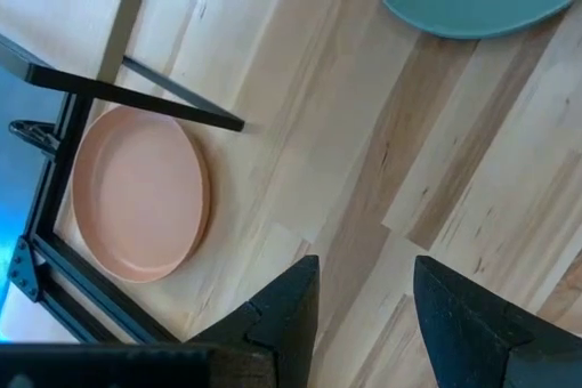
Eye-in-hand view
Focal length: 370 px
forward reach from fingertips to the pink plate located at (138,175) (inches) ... 11.4
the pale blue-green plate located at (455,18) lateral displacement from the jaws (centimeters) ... right: 7.7
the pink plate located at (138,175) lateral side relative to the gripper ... left
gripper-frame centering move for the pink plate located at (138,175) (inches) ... left: 9.0, down: 1.8
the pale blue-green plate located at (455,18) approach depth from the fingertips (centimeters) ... 21.1
